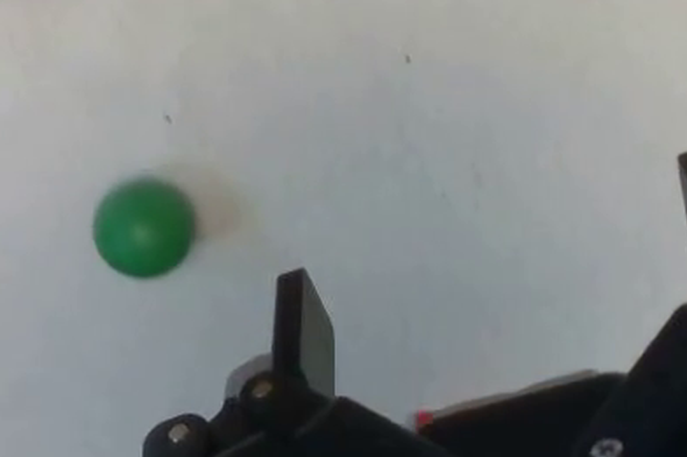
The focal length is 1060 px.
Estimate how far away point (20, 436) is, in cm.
59.9
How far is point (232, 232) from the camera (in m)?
0.494
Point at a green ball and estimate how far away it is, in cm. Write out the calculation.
Location: (142, 219)
Opposite edges: (94, 220), (193, 234)
Apparent size = sqrt((193 - 94)^2 + (234 - 220)^2) = 100 px
Real size ≈ 4.2 cm
Depth = focal length * real size / apparent size = 1060 * 4.2 / 100 = 44.5 cm
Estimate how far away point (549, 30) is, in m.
0.419
